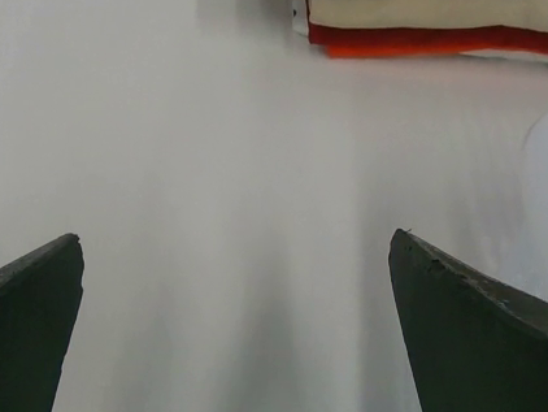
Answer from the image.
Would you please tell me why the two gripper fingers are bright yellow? They're actually dark, not yellow.
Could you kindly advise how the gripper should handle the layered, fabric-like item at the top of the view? Please grip it gently across all its layers and lift slowly so that it stays neatly together.
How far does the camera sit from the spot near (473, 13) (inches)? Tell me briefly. Maybe 11.2 inches.
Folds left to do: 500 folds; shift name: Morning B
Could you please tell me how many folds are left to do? There are 500 folds left to do.
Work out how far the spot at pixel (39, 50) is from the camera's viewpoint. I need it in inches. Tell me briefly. Approximately 11.2 inches.
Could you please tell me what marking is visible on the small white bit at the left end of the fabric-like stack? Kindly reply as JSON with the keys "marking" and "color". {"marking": "small spots", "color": "dark"}
